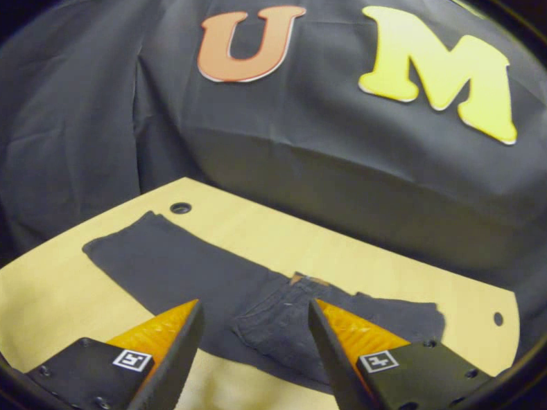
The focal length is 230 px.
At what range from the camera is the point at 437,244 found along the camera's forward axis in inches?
16.93

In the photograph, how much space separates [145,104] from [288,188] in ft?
1.611

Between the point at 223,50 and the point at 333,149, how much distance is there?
38.2 centimetres

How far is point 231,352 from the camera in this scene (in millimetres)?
218

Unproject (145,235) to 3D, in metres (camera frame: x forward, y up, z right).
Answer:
(0.395, -0.069, -0.257)

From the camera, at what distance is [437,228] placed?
41.2 centimetres

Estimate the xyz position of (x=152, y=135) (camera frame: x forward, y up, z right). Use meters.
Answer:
(0.546, 0.232, -0.341)

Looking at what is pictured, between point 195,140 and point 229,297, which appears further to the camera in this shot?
point 195,140

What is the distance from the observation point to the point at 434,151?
0.349m

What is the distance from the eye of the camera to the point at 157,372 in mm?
54

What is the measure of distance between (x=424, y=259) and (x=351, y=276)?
24.6 cm

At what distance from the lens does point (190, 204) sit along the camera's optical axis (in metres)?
0.545

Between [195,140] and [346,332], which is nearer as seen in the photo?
[346,332]

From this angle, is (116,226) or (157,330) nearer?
(157,330)

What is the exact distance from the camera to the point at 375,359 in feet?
0.207

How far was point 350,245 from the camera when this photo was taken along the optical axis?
0.483m

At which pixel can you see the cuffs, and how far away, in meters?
[139, 236], 0.390 meters

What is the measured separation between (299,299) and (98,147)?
0.807 m

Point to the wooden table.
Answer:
(42, 291)
